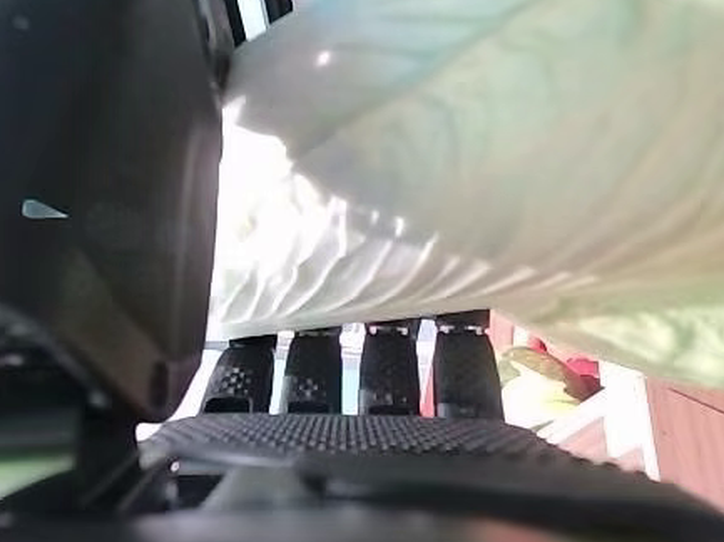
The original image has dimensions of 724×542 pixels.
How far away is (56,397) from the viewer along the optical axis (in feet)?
0.163

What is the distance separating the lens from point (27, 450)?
0.049 metres

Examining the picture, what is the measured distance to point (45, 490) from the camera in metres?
0.048

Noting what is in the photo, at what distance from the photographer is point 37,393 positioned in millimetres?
49

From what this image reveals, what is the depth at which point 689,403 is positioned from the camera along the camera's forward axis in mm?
286
